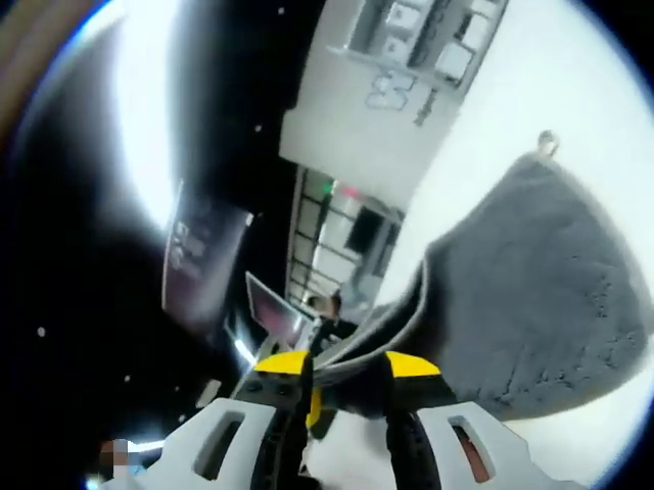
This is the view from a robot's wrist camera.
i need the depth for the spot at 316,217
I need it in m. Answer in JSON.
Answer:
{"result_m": 4.40}
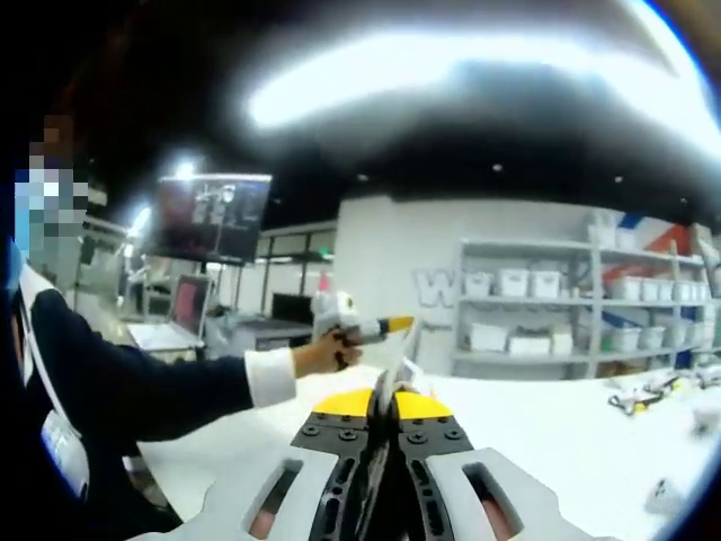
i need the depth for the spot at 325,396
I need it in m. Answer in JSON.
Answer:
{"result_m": 0.75}
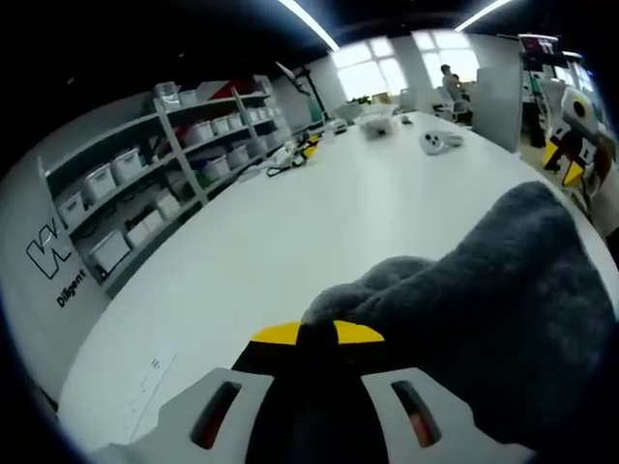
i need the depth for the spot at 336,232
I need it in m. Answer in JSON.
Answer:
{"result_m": 0.29}
